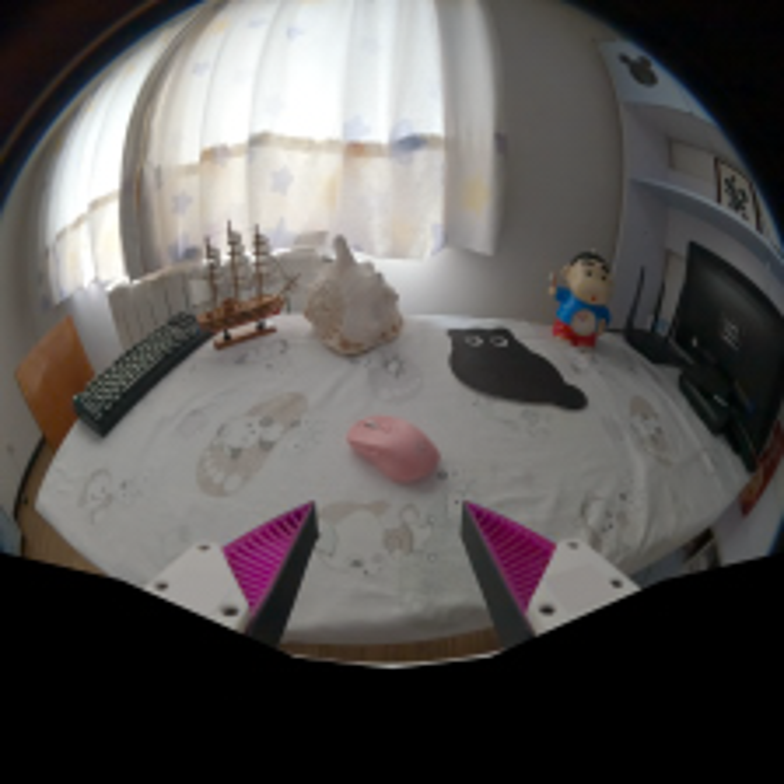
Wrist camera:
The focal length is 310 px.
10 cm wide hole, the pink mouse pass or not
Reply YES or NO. YES
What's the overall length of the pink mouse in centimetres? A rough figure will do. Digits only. 10
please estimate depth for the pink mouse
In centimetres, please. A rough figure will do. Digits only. 32
